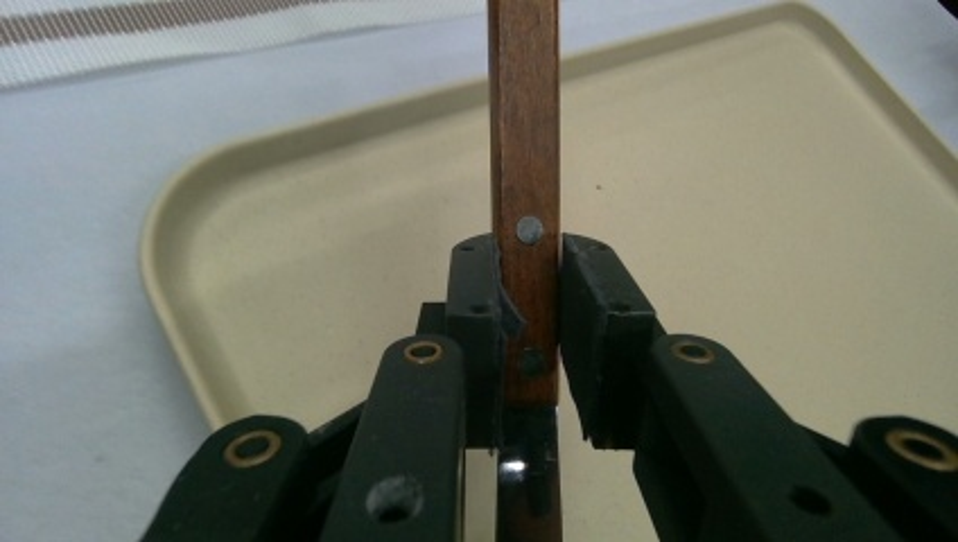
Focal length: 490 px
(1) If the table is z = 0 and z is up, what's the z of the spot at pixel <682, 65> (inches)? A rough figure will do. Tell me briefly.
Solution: It's 0 in up.
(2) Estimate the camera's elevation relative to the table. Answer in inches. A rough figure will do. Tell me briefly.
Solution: The camera is at 5 in.
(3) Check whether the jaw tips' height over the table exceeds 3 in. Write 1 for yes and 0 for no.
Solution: 0
